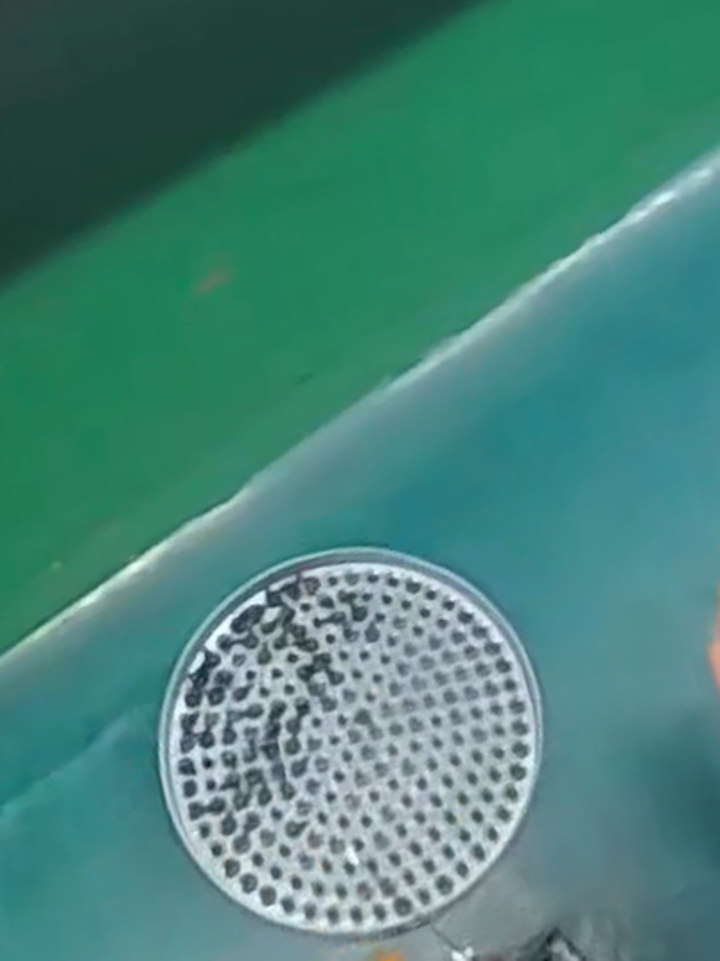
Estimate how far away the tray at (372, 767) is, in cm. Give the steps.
Edge pixels: (350, 548), (350, 937)
Physical size ~ 12.3 cm
Apparent size = 937 - 548 = 389 px
Focal length ~ 1250 px
Distance from the camera = focal length * physical size / apparent size = 1250 * 12.3 / 389 = 39.5 cm
